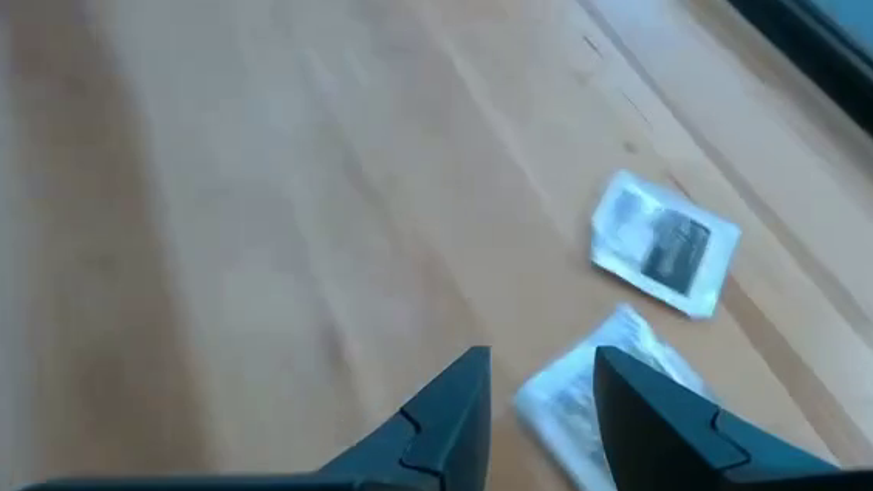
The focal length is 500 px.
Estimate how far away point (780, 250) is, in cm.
21.0
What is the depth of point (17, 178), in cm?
18.1
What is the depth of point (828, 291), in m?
0.20
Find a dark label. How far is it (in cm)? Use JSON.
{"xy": [675, 254], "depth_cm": 20.1}
